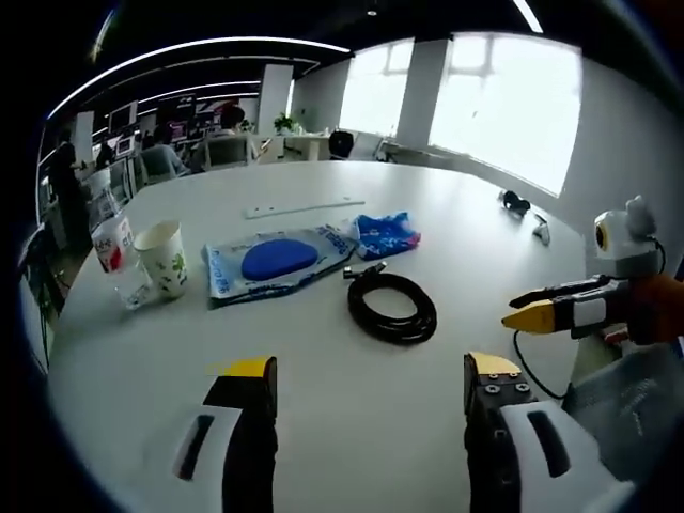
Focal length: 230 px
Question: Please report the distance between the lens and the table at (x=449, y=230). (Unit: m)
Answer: 0.507 meters or so.

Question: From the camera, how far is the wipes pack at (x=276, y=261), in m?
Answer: Roughly 0.287 meters from the viewpoint.

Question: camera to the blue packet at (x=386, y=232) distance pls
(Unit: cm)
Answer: Roughly 39.8 centimeters.

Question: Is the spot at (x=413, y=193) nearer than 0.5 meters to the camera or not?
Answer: no

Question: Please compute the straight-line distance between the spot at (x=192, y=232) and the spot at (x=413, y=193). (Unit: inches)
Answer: My estimate is 25.5 inches.

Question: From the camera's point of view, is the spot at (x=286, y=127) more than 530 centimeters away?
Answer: no

